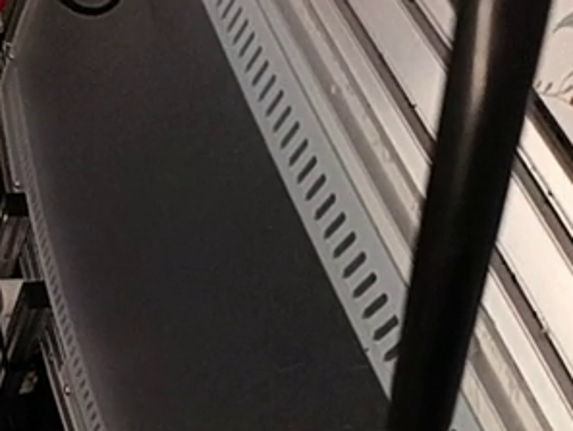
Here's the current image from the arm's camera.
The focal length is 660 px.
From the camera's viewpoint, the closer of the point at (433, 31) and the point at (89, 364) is the point at (433, 31).
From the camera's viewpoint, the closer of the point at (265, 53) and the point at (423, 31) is the point at (423, 31).
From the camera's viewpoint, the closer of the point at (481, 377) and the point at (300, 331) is the point at (481, 377).
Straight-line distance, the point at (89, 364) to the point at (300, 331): 30.3 cm.
